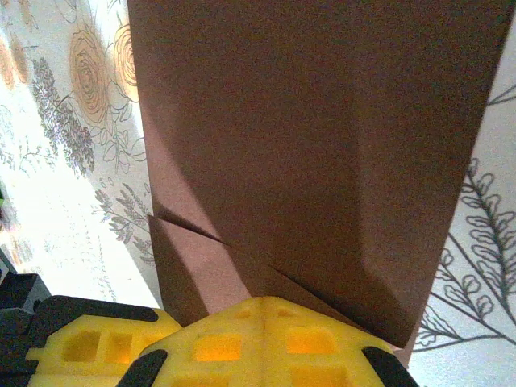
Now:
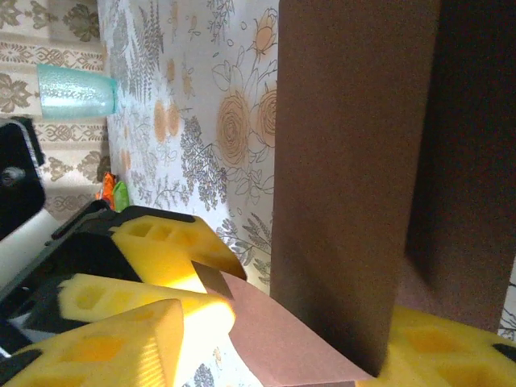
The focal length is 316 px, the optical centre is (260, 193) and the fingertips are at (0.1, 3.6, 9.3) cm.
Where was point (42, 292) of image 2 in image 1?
out of view
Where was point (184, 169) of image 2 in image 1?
[44, 128]
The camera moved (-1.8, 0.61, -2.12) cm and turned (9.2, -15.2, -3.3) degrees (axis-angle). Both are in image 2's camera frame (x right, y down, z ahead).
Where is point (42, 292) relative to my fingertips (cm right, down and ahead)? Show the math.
In image 1: out of view, so can't triangulate
Depth ≈ 12.1 cm
Right of the camera ≈ -8.5 cm
Down from the camera ≈ 3.9 cm
Offset = (right, down, depth) - fingertips = (-8.5, 3.9, 12.1) - (0.1, 3.6, 9.3) = (-8.6, 0.3, 2.8) cm
Between the fingers? no
